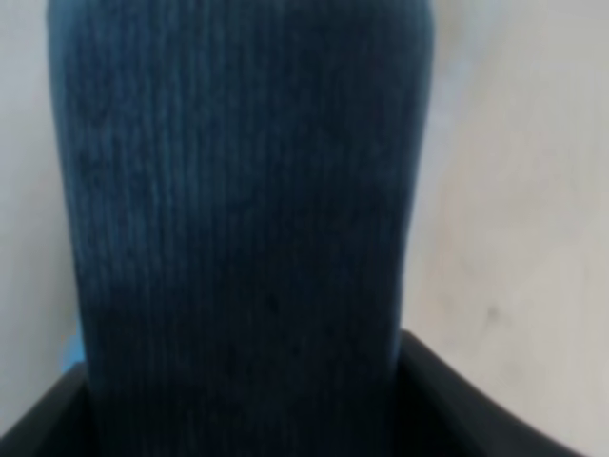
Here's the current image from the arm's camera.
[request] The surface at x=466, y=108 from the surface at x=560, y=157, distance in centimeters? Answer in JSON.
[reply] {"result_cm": 7.3}
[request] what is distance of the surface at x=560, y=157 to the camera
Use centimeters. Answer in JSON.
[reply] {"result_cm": 37.9}
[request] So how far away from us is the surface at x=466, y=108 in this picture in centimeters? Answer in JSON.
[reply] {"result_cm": 36.1}
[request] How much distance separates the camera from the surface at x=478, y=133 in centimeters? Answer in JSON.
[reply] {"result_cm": 36.4}
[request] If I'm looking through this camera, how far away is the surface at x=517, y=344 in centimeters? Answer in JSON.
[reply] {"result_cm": 38.1}
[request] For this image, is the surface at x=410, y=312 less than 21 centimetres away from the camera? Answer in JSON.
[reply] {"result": false}
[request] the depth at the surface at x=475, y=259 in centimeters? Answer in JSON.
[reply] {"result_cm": 37.0}
